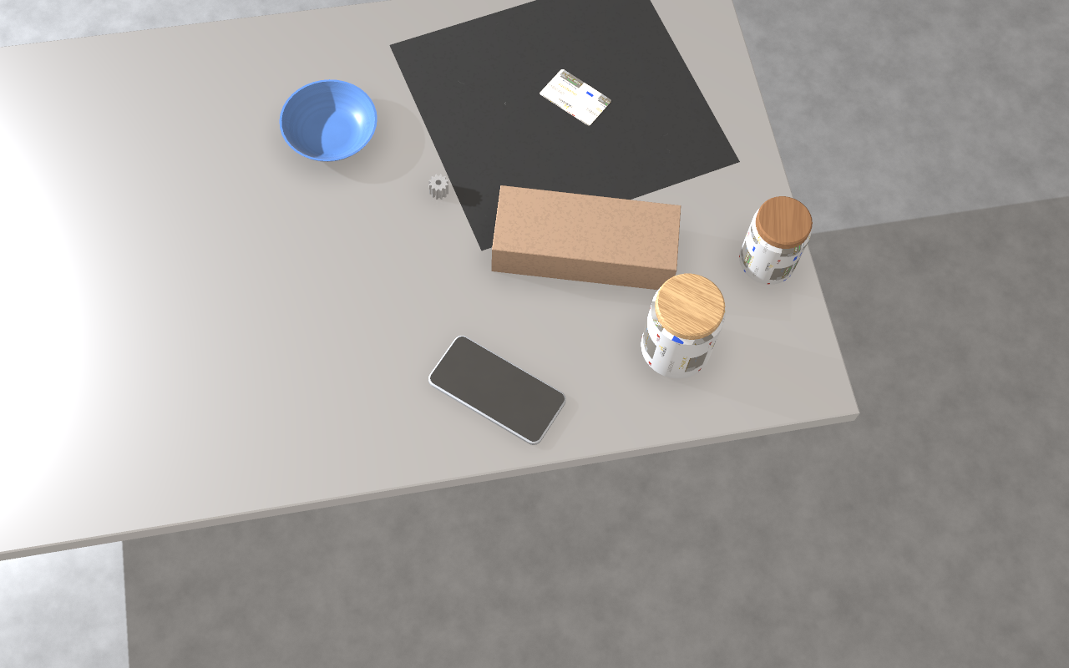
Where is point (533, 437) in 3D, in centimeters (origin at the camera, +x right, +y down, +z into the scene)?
(-0.2, 12.6, 154.9)

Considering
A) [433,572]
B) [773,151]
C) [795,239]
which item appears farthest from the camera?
[433,572]

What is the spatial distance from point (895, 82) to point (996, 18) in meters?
0.28

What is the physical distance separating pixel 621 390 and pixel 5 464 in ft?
2.44

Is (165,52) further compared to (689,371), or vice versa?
(165,52)

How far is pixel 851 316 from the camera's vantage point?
2321 millimetres

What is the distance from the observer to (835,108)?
8.234ft

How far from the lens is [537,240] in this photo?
1.60 meters

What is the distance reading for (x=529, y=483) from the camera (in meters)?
2.17

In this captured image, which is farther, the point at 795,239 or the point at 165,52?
the point at 165,52

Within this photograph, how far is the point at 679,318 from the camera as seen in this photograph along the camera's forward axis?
1.49m

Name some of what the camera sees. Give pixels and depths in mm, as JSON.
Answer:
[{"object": "gear", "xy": [438, 186], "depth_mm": 1673}, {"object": "jar", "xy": [776, 240], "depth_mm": 1560}]

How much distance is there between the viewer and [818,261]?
2.37 meters

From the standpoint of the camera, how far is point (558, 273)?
5.365 ft

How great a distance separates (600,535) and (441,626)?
30.3 cm

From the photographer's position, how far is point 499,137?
1736 millimetres

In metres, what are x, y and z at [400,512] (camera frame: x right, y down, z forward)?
(-0.224, 0.298, 2.135)

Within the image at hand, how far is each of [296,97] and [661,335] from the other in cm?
60.5
